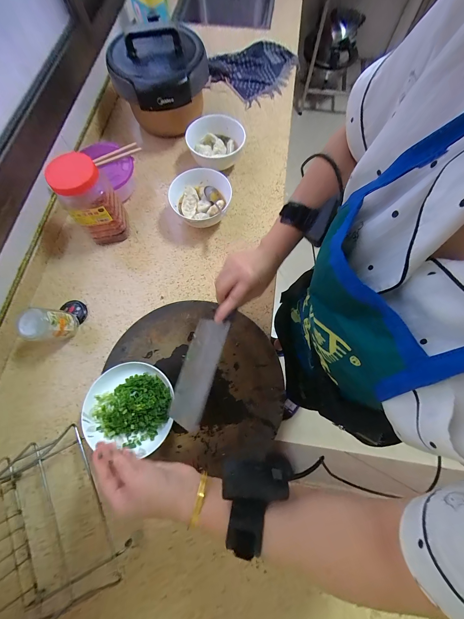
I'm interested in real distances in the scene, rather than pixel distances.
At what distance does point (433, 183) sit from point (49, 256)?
2.488ft

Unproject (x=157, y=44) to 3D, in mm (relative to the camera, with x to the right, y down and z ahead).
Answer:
(-190, -676, 626)

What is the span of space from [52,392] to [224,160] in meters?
0.719

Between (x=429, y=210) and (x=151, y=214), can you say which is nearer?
(x=429, y=210)

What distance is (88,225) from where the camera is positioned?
1.907 feet

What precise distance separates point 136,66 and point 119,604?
1.146 meters

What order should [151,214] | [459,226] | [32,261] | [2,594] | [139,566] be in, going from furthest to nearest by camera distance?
1. [151,214]
2. [32,261]
3. [139,566]
4. [2,594]
5. [459,226]

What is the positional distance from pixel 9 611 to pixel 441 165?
731 mm

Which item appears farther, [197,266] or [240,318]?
[197,266]

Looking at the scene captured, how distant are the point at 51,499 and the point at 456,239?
0.720 metres

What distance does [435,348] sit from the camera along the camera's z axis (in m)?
0.198

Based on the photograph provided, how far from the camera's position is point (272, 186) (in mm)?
708

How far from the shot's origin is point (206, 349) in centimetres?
41.5

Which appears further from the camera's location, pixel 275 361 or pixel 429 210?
pixel 275 361

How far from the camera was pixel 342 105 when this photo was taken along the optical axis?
212.1cm

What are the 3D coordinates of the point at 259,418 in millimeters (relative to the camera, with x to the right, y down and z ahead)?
(54, 213, 479)

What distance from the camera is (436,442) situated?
0.183m

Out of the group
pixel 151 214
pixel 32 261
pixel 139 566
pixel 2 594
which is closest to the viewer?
pixel 2 594

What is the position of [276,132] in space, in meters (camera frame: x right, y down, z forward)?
(0.144, -0.568, 0.786)

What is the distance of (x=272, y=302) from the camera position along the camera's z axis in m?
0.592

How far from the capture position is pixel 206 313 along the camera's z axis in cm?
54.7

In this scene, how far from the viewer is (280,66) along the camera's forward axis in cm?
90.0

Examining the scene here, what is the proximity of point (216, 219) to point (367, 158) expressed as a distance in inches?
16.00
